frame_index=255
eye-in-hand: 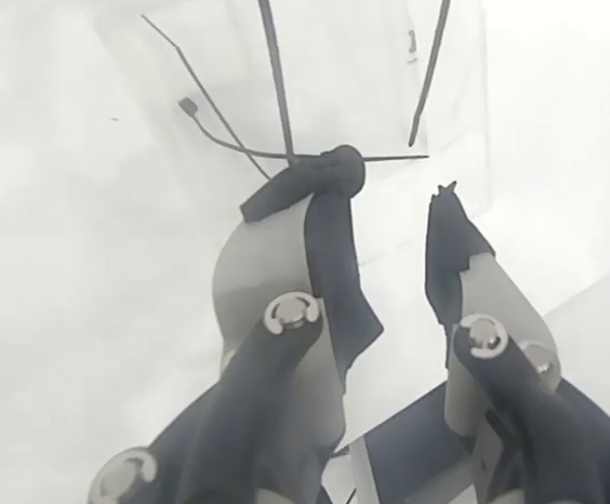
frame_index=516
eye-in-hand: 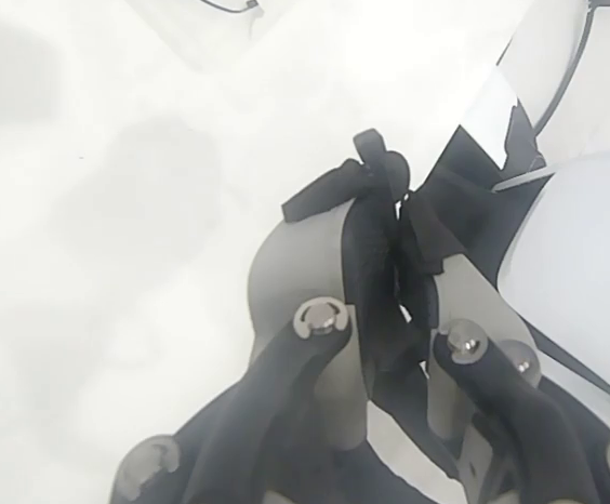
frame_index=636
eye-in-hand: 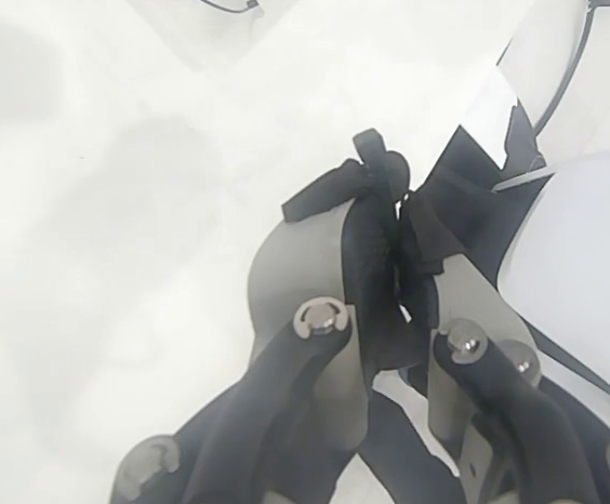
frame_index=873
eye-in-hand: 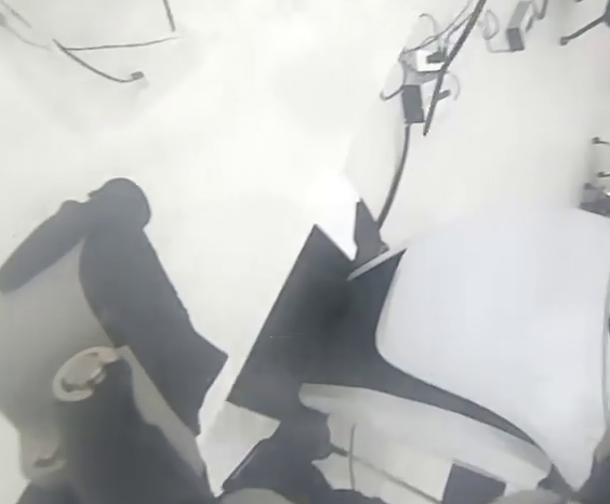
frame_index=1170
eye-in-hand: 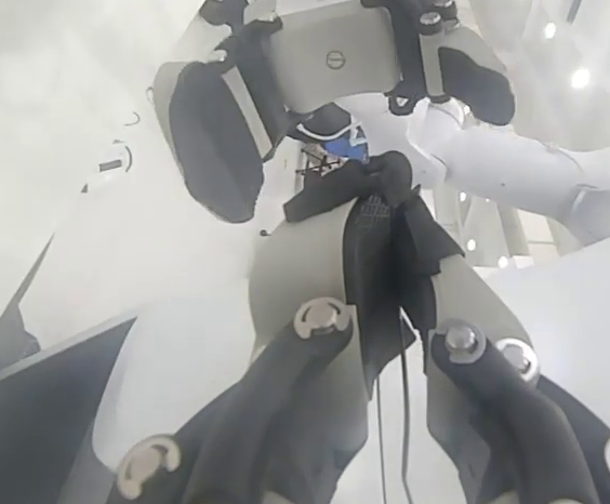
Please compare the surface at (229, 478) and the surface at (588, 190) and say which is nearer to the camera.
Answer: the surface at (229, 478)
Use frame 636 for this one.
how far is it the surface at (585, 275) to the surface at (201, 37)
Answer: approx. 29 centimetres
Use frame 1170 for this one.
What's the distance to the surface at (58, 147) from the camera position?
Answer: approx. 35 centimetres
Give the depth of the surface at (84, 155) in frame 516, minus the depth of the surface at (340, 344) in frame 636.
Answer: 16 centimetres
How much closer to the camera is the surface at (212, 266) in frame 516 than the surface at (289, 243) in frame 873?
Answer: 8 centimetres
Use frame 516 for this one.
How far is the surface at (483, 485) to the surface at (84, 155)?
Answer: approx. 23 centimetres
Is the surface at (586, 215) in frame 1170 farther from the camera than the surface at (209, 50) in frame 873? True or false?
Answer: true
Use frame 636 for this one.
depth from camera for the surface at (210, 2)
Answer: approx. 25 centimetres
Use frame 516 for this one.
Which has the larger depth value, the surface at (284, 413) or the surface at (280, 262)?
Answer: the surface at (280, 262)
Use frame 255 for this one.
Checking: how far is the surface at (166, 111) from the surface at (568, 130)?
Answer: approx. 18 centimetres
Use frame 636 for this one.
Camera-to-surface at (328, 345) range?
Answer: approx. 9 centimetres
